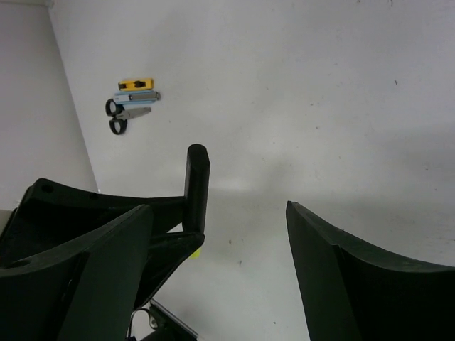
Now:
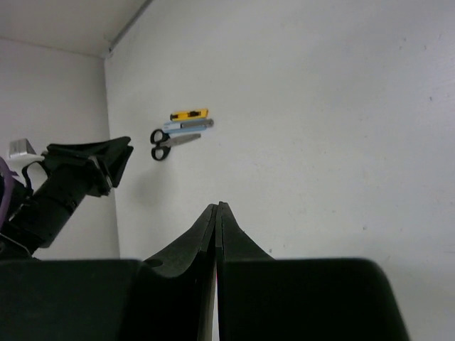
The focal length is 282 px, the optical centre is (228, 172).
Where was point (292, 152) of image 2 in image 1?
[240, 140]
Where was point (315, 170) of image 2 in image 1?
[264, 164]
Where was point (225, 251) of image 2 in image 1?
on the gripper
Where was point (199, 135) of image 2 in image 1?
[149, 109]
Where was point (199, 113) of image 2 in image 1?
[144, 83]
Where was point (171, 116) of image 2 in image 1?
[119, 86]
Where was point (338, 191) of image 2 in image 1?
[289, 192]
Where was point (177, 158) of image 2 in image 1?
[134, 132]
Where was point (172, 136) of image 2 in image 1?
[126, 107]
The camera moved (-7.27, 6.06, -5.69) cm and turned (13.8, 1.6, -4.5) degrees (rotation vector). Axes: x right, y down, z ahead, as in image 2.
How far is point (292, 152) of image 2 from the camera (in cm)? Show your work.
Match in image 1: (240, 140)
Lens distortion: small
With the camera's turn undone = (240, 140) rotated by (-13.8, -1.6, 4.5) degrees = (232, 209)
Disparity in x = 232 - 292 = -60 px
Pixels from centre = 232 - 228 = 4 px
Depth = (focal length * move right - pixels from centre * move ahead) / disparity = (282 * (-7.27) - 4 * (-5.69)) / (-60) = (-2050.14 - (-22.76)) / (-60) = -2027.38 / (-60) = 33.8 cm
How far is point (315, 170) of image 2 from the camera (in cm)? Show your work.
Match in image 1: (264, 164)
Lens distortion: small
With the camera's turn undone = (264, 164) rotated by (-13.8, -1.6, 4.5) degrees = (255, 235)
Disparity in y = 235 - 170 = 65 px
Pixels from centre = 235 - 172 = 63 px
Depth = (focal length * move down - pixels from centre * move ahead) / disparity = (282 * 6.06 - 63 * (-5.69)) / 65 = (1708.92 - (-358.47)) / 65 = 2067.39 / 65 = 31.8 cm
